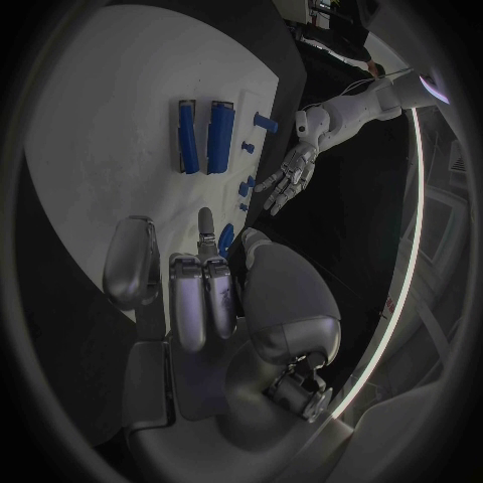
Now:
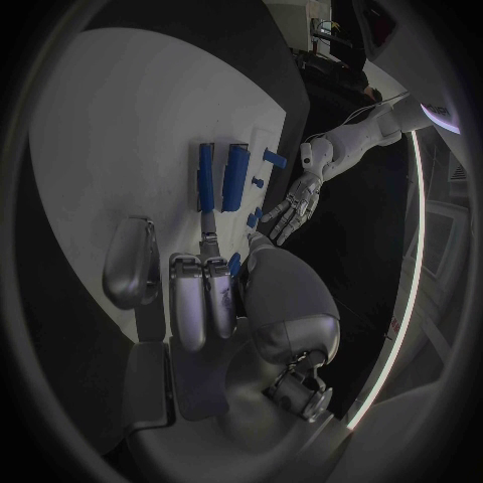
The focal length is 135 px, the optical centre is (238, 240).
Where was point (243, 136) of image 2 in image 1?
[228, 97]
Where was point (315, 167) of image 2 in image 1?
[310, 136]
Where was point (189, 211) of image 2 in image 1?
[172, 172]
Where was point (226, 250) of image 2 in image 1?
[218, 220]
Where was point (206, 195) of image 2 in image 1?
[189, 154]
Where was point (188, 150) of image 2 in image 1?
[169, 109]
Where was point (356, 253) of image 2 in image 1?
[352, 228]
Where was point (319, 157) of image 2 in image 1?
[315, 126]
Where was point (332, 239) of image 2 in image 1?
[328, 213]
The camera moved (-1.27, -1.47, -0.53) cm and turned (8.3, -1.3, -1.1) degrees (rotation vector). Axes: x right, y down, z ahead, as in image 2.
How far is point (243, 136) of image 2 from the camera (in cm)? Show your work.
Match in image 1: (228, 97)
Lens distortion: too large to triangulate
Depth ≈ 17.4 cm
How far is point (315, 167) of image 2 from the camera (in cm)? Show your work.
Match in image 1: (310, 136)
Lens distortion: too large to triangulate
Depth ≈ 35.8 cm
